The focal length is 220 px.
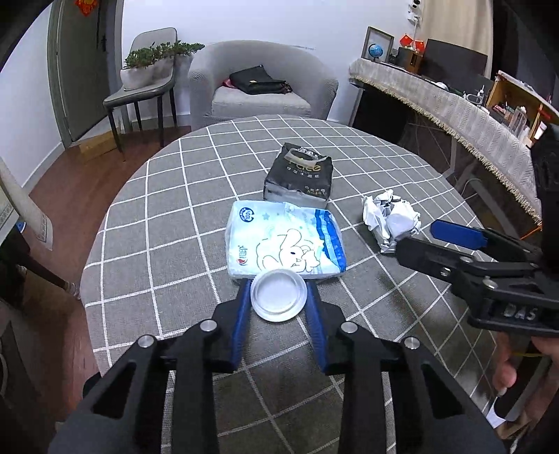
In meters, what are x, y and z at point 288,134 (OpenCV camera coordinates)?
(0.015, -0.139, 0.284)

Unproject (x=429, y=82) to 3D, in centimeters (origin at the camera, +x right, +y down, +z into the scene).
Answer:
(74.3, -73.2, 65.8)

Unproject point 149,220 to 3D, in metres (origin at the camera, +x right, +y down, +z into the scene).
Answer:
(-0.105, -0.009, 0.154)

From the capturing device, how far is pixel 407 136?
1.334 metres

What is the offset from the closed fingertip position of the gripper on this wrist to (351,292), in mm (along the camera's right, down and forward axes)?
(51, 7, 8)

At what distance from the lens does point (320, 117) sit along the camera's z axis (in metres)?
0.954

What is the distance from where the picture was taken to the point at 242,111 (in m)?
0.868

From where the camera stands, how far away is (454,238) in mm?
145

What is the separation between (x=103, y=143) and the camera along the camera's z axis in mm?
1053

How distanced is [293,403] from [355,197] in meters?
0.189

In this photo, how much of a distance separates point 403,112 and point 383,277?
65.73 inches

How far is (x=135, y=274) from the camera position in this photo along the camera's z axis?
122 mm

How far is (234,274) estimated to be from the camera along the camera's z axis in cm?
12.2

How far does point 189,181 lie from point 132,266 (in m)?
0.099

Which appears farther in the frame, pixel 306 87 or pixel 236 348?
pixel 306 87

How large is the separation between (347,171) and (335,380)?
21.6 centimetres

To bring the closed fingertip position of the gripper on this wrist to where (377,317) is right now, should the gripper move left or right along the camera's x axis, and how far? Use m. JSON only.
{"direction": "right", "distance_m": 0.069}

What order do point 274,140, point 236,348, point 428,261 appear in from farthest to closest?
point 274,140, point 428,261, point 236,348

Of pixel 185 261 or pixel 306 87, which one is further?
pixel 306 87

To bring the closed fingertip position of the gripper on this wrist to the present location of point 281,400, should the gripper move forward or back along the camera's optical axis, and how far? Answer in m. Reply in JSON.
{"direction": "back", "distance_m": 0.042}

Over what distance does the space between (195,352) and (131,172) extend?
129.2cm

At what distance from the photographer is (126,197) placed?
0.546 ft

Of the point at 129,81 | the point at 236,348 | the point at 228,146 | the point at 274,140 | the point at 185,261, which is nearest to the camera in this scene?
the point at 236,348

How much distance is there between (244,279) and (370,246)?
0.109 meters

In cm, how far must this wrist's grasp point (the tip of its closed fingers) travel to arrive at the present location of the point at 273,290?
1.0

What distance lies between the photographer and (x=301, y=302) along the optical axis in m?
0.118

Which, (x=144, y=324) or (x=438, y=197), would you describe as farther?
(x=438, y=197)
